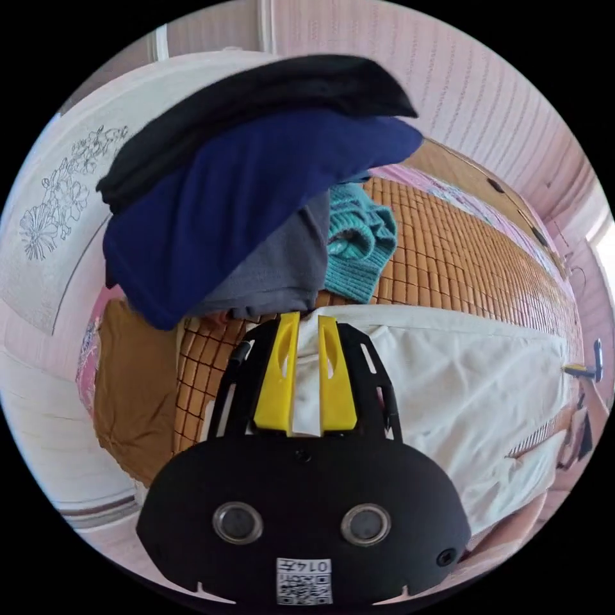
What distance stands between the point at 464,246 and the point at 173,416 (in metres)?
0.746

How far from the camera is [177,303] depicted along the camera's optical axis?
0.462 ft

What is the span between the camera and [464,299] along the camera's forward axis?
0.989 ft

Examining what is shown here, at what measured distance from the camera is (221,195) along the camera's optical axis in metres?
0.114

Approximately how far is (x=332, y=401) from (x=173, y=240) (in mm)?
163

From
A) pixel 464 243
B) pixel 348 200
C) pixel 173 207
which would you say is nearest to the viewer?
pixel 173 207

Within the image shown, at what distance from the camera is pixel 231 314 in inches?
7.82

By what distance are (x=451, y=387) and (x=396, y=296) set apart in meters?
0.183

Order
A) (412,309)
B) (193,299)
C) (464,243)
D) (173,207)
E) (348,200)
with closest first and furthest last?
1. (173,207)
2. (193,299)
3. (348,200)
4. (412,309)
5. (464,243)

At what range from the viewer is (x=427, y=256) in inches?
13.24

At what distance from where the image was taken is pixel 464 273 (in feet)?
1.071

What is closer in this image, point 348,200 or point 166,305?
point 166,305

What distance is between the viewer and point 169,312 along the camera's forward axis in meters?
0.141

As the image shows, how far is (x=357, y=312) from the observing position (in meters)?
0.273

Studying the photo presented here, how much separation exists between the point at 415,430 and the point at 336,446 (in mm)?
255

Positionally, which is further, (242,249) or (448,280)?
(448,280)

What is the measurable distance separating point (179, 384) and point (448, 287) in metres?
0.543

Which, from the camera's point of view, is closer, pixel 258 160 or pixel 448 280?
pixel 258 160

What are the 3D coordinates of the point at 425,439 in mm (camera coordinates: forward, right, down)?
(201, 177, 192)

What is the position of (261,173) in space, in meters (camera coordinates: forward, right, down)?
(0.113, -0.038, -0.110)

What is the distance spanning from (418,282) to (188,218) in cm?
36.9

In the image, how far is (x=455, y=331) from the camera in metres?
0.260

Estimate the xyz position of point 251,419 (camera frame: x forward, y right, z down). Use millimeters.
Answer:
(60, -23, 40)
